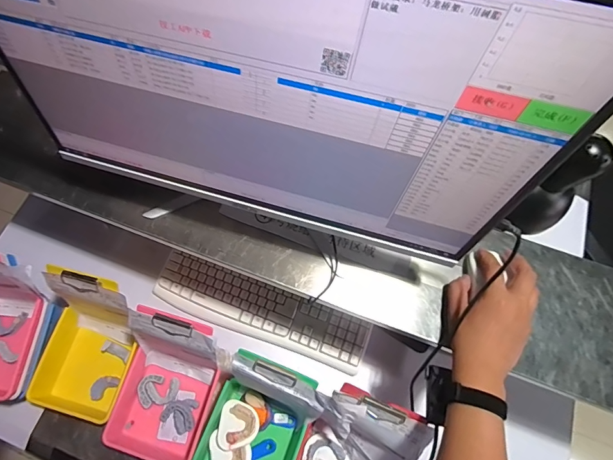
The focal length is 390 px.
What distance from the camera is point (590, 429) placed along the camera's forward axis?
1.540 metres

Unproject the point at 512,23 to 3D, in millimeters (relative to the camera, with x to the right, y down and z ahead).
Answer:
(125, -127, 255)

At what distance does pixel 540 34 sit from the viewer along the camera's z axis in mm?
258

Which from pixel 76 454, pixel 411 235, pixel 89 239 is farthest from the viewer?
pixel 89 239

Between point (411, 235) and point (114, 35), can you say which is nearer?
point (114, 35)

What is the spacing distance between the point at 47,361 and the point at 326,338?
1.694ft

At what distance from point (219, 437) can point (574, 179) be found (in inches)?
26.47

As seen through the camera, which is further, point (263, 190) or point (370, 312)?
point (370, 312)

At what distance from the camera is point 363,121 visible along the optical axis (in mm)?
343

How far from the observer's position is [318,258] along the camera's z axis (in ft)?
1.873

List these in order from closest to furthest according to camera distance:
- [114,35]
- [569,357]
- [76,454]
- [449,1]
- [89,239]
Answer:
[449,1]
[114,35]
[569,357]
[76,454]
[89,239]

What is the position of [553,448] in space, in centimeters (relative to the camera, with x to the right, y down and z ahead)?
(42.2, 37.8, 72.6)

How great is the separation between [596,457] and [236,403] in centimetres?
148.4

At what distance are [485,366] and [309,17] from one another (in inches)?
17.21

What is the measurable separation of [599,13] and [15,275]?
0.724m

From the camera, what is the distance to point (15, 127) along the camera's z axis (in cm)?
61.1

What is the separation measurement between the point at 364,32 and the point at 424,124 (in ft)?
0.308

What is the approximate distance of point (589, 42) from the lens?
0.840ft

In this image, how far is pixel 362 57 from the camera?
29.3cm

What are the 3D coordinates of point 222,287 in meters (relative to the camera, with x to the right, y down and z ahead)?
(-0.167, 0.113, 0.748)

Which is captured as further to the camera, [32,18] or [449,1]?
[32,18]

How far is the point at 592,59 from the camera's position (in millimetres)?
264

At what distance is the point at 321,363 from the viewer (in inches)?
28.78
